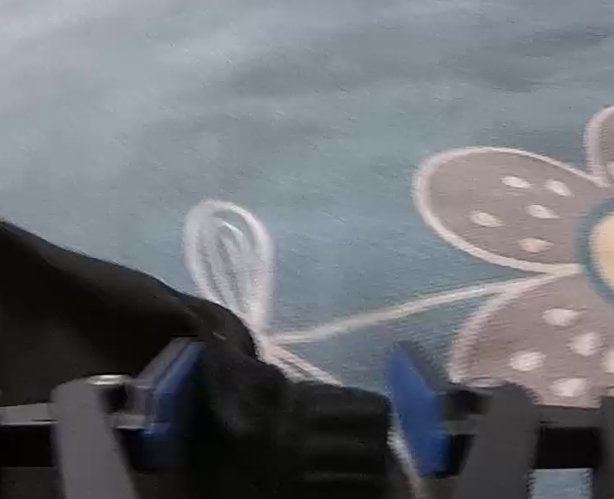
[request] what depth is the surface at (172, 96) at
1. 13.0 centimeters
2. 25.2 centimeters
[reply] 2. 25.2 centimeters
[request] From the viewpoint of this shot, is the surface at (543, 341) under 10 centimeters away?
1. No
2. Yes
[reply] 1. No
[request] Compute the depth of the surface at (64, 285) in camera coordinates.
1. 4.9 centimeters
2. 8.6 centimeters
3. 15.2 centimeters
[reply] 3. 15.2 centimeters
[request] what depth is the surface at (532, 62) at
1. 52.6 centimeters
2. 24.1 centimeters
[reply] 2. 24.1 centimeters
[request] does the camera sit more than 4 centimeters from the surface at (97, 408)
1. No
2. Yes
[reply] 2. Yes
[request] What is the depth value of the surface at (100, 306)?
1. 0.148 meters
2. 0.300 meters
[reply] 1. 0.148 meters
